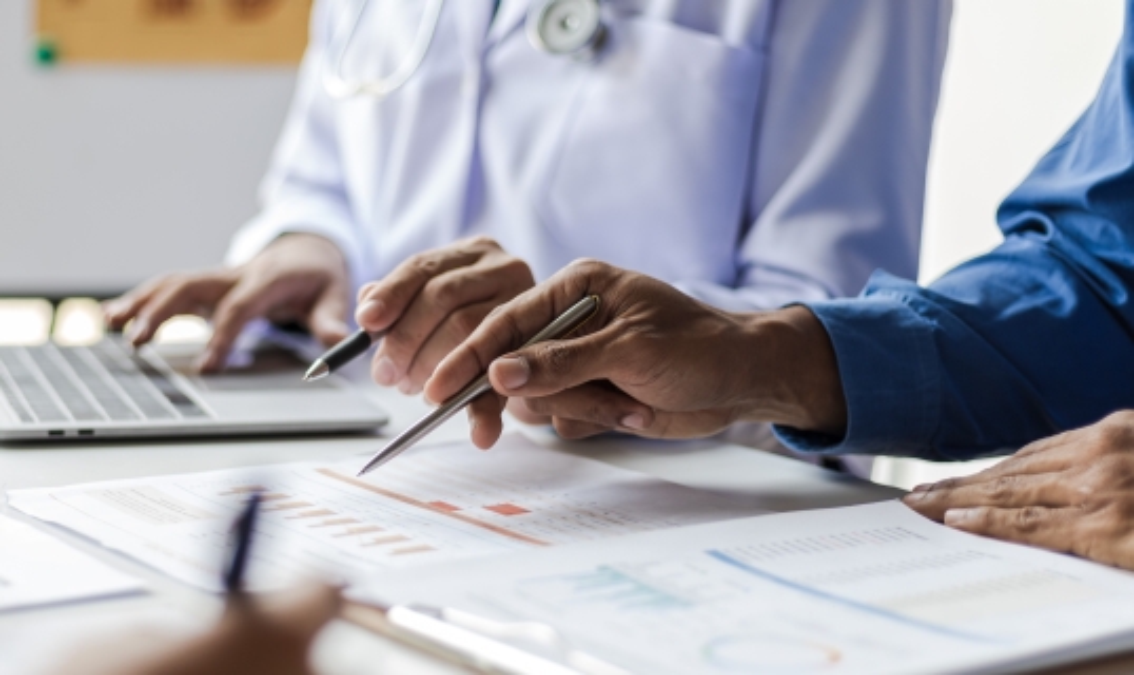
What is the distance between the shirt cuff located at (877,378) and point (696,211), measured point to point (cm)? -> 27.2 cm.
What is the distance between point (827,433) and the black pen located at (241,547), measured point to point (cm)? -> 28.4 cm.
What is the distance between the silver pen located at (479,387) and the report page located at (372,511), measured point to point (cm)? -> 7.6 cm.
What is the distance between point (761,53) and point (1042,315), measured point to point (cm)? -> 27.8 cm.
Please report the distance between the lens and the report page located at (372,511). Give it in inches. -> 28.6 in.
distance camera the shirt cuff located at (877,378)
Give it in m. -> 0.833 m.
